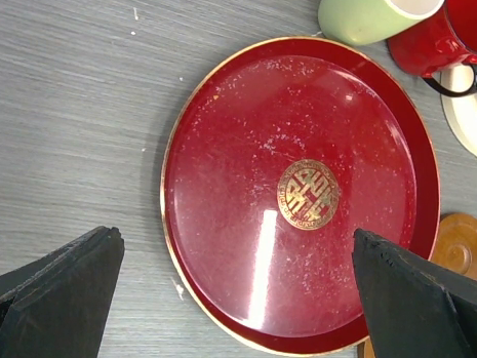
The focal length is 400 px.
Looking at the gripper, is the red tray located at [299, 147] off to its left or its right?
right
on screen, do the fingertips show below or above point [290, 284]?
above
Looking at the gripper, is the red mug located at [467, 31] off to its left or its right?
right
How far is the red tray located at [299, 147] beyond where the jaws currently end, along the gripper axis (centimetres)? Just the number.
20.4
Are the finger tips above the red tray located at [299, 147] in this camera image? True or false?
false
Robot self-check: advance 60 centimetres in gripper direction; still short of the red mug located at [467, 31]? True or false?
false
